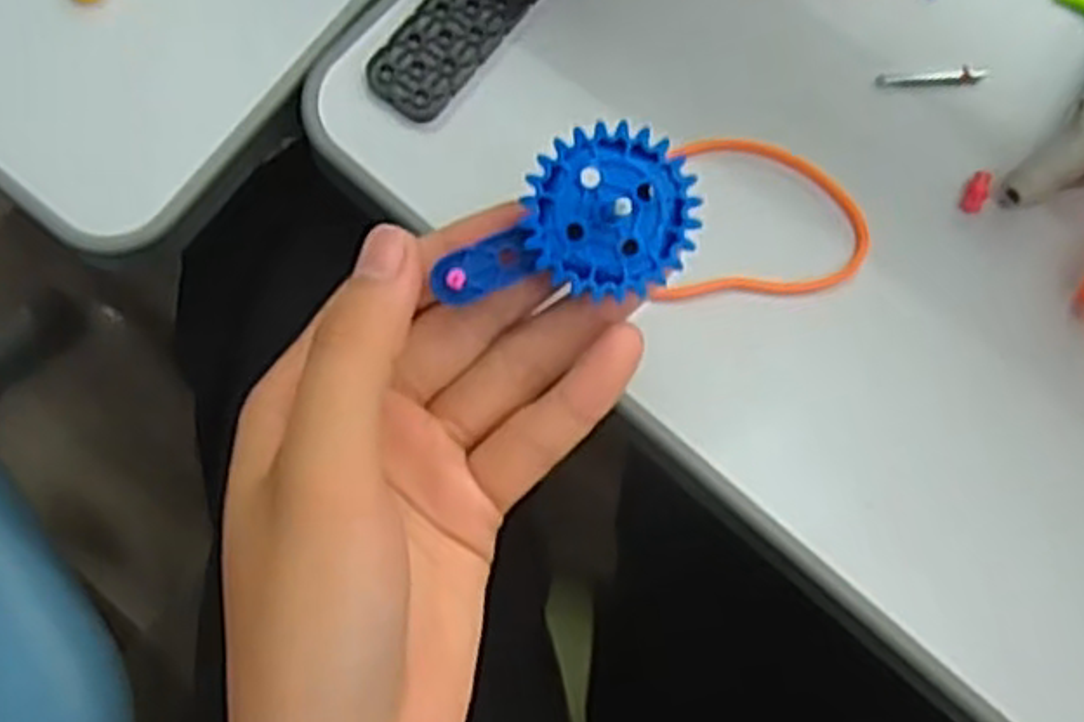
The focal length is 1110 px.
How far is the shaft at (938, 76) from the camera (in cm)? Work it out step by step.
Endpoints: (875, 81), (988, 73)
Physical span ≈ 3.3 cm
Span in pixels = √((988 - 875)² + (81 - 73)²) = 113 px
Depth = focal length × physical span / span in pixels = 1110 × 3.3 / 113 = 32.4 cm
